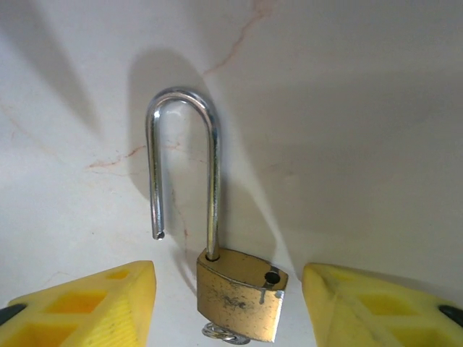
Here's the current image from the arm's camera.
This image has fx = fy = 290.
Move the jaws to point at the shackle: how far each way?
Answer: Roughly 0.5 inches left and 2.2 inches up.
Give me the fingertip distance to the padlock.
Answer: I estimate 0.3 inches.
